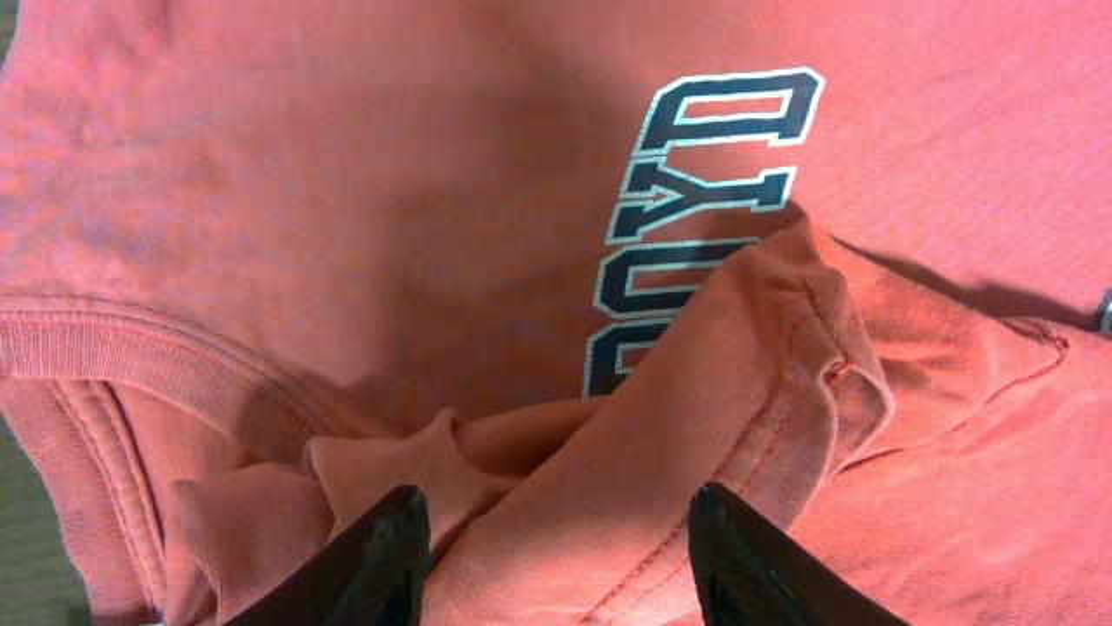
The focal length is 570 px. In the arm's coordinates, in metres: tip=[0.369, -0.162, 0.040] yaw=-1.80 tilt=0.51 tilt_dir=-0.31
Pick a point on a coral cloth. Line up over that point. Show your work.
Coral cloth: at (330, 258)
Going straight down, the gripper lands at: (550, 480)
Gap right in the image ≈ -0.056 m
Gap up in the image ≈ 0.051 m
Image right, in the arm's axes = (cos(yaw), sin(yaw)) = (cos(-1.80), sin(-1.80)) = (-0.227, -0.974)
Image up, in the arm's axes = (-sin(yaw), cos(yaw)) = (0.974, -0.227)
Move = gap right × image right + gap up × image up = -0.056 × (-0.227, -0.974) + 0.051 × (0.974, -0.227) = (0.062, 0.043) m
Goal = tip + move = (0.369, -0.162) + (0.062, 0.043) = (0.431, -0.119) m
Length of the move = √(0.062² + 0.043²) = 0.075 m
Lined up before the move (within 0.02 m)? 0.075 ≥ 0.02, so no
